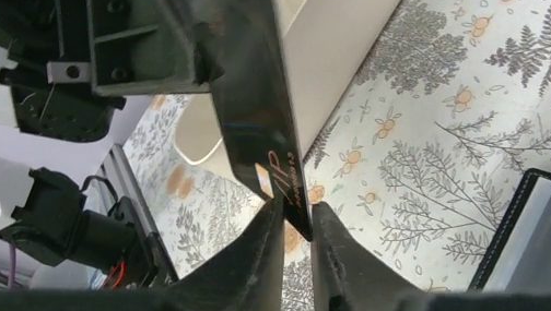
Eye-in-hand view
- Which is closer to the camera if you compare point (0, 187) and point (388, 216)?
- point (388, 216)
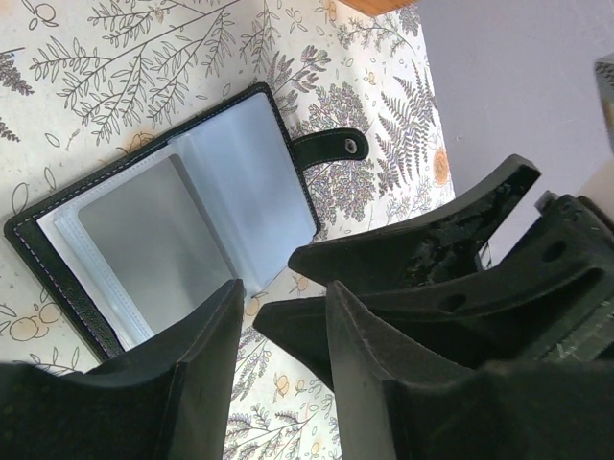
- Which is closer to the camera if you compare point (80, 269) and point (327, 157)?
- point (80, 269)
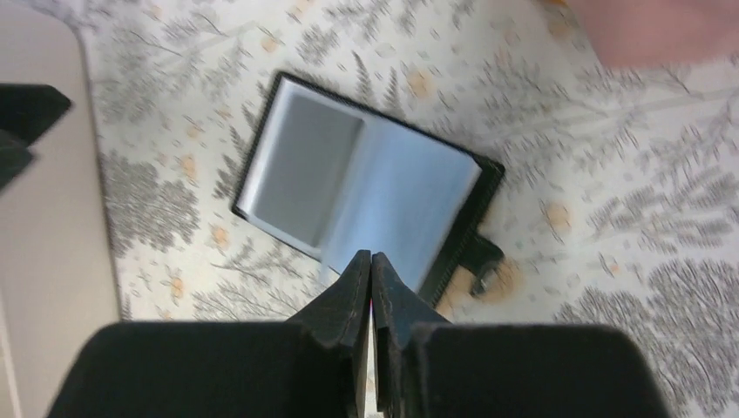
- Which is closer to the camera if you compare point (433, 85) and point (115, 235)?
- point (433, 85)
